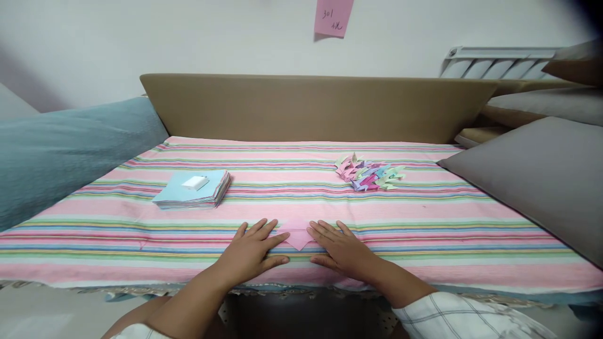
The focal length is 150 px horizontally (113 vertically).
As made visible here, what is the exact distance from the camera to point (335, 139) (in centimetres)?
75.7

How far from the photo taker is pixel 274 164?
1.885 ft

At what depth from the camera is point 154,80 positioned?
2.081 feet

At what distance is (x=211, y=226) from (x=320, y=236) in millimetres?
247

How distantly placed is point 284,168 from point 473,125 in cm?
98.4

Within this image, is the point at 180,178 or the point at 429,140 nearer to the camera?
the point at 180,178

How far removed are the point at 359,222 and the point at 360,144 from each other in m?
0.534

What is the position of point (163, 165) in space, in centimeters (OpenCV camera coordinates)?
(-49.7, -2.6, 56.8)

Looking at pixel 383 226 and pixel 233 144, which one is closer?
pixel 383 226

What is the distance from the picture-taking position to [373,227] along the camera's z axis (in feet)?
1.179

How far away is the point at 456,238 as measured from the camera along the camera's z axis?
1.085ft

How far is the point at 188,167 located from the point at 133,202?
0.200 meters

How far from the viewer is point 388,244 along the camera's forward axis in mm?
322

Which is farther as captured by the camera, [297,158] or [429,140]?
[429,140]

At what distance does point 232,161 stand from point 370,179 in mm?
497

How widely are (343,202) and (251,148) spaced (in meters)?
0.484

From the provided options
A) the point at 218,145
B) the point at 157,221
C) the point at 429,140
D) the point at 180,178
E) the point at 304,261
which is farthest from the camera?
the point at 429,140

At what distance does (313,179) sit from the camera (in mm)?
505

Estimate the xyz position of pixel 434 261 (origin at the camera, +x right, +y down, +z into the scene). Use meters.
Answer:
(0.270, 0.237, 0.294)

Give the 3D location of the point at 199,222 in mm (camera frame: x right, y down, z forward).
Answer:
(-225, 161, 354)

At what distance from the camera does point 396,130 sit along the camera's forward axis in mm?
746

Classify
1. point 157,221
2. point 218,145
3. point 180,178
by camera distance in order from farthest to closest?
point 218,145 → point 180,178 → point 157,221

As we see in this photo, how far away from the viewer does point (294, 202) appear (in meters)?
0.407
